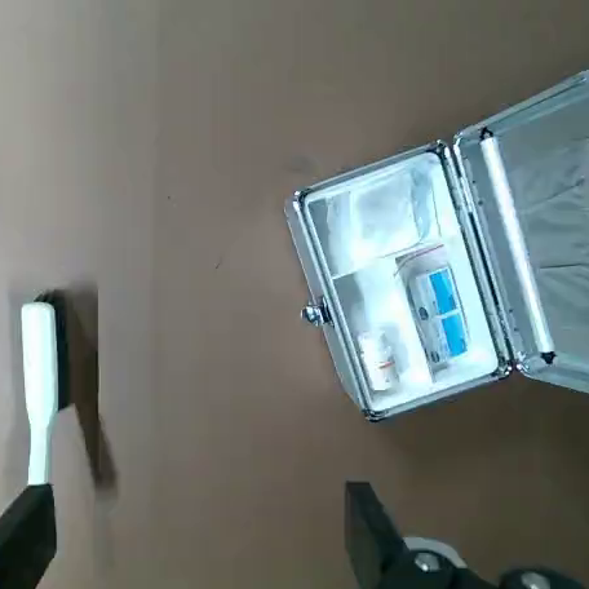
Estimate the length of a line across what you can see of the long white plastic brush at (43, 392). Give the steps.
Actual span ≈ 4.2 cm
Edge pixels: (25, 393), (59, 392)
Apparent span = √((59 − 25)² + (393 − 392)²) = 34 px
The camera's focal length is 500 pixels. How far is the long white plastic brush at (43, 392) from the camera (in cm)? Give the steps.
Distance from the camera = focal length × actual span ÷ apparent span = 500 × 4.2 ÷ 34 = 61.8 cm
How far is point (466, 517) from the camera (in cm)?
65.3
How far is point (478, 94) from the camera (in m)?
0.589
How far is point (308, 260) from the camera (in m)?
0.540
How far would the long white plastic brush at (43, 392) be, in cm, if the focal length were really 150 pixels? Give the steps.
Distance from the camera = focal length × actual span ÷ apparent span = 150 × 4.2 ÷ 34 = 18.5 cm
